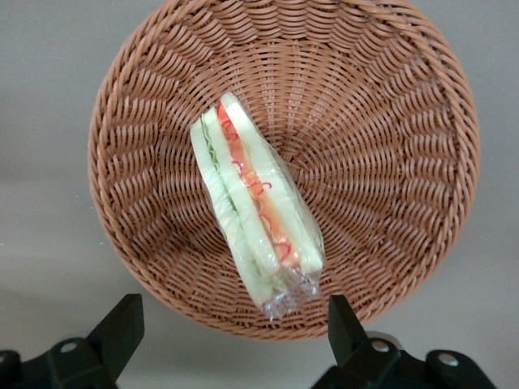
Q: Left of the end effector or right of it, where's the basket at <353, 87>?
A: The answer is right.
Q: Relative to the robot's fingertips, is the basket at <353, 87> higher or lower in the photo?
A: In the photo, the basket at <353, 87> appears higher than the robot's fingertips.
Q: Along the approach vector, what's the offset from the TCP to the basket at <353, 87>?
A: Roughly 11.3 cm.
